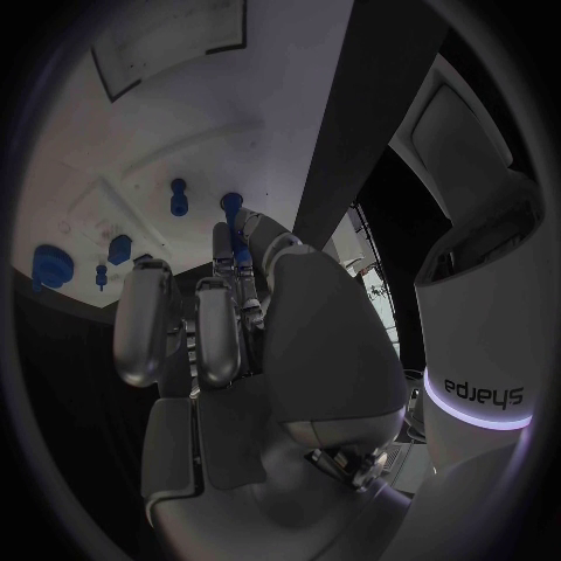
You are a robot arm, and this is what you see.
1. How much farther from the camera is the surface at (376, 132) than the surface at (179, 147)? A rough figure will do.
~4 centimeters
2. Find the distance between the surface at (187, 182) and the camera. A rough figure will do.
~10 centimeters
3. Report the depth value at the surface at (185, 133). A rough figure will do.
~8 centimeters
